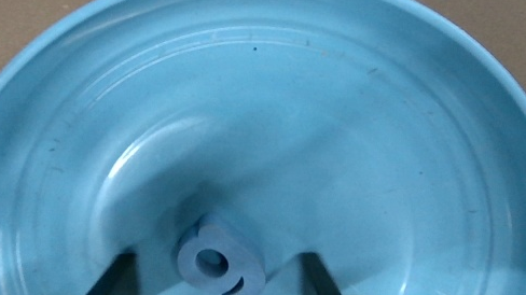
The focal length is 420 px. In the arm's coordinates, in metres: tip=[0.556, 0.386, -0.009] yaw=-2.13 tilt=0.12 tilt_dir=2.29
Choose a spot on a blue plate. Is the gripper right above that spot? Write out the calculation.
Blue plate: pixel (302, 104)
Going straight down, the gripper lands at: (218, 269)
Offset right in the image ~ 0.030 m
Offset up in the image ~ 0.068 m
Image right, in the arm's axes = (cos(yaw), sin(yaw)) = (cos(-2.13), sin(-2.13)) = (-0.531, -0.848)
Image up, in the arm's axes = (-sin(yaw), cos(yaw)) = (0.848, -0.531)
Move = offset right * image right + offset up * image up = 0.030 * (-0.531, -0.848) + 0.068 * (0.848, -0.531) = (0.042, -0.062) m
Goal = tip + move = (0.556, 0.386) + (0.042, -0.062) = (0.598, 0.324) m
Length of the move = sqrt(0.042**2 + (-0.062)**2) = 0.075 m
Lined up (within 0.02 m)? 0.075 >= 0.02, so no
